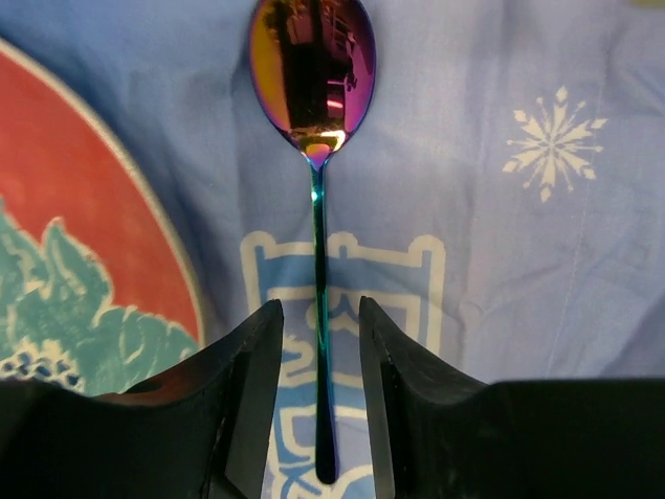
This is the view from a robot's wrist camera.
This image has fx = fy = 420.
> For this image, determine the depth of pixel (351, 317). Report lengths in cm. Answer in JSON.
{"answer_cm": 16.2}
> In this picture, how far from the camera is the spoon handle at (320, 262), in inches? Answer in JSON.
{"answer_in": 6.1}
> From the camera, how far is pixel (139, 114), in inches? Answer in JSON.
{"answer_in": 5.5}
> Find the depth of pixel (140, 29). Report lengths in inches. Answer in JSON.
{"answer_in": 5.1}
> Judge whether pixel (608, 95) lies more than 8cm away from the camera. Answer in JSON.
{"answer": true}
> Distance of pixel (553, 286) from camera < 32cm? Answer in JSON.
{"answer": true}
